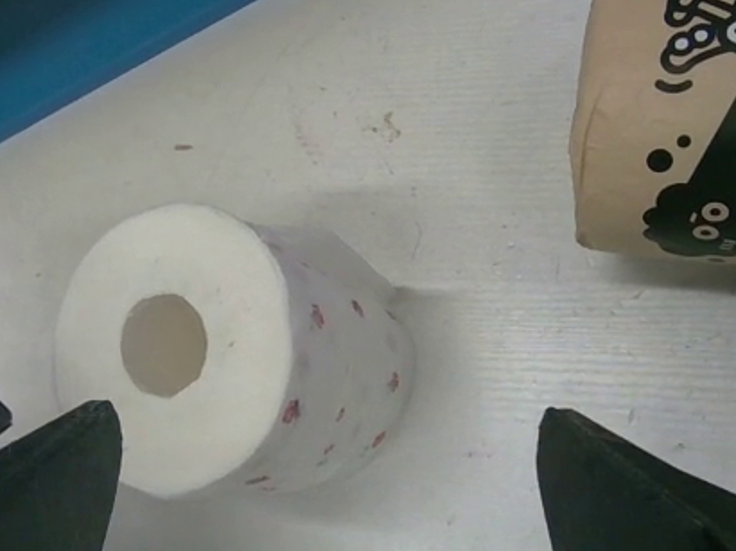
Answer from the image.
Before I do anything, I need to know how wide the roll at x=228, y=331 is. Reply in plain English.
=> In reality, the roll at x=228, y=331 is 99mm wide.
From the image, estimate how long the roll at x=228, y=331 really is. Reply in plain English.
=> The real-world length of the roll at x=228, y=331 comes to approximately 150mm.
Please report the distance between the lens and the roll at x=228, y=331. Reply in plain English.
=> From the viewpoint of this photo, the roll at x=228, y=331 is 275mm away.
